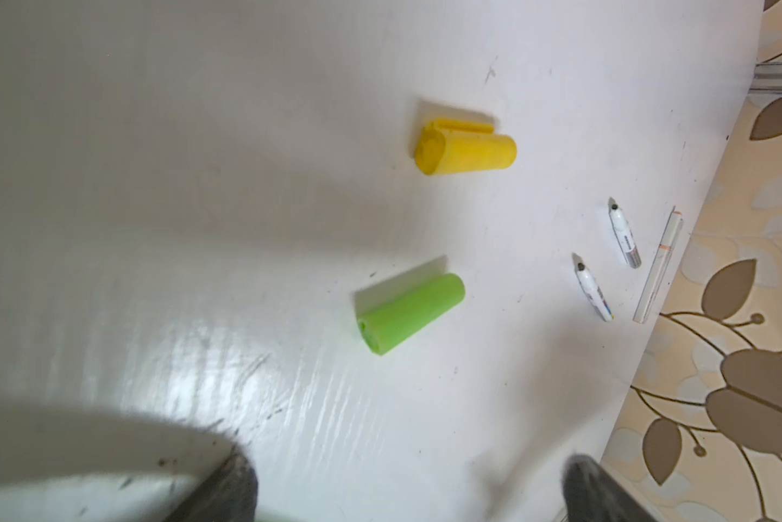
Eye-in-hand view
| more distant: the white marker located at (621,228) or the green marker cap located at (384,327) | The white marker. |
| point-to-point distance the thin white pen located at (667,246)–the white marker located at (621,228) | 22.4cm. |
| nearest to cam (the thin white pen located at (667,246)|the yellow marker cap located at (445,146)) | The yellow marker cap. |
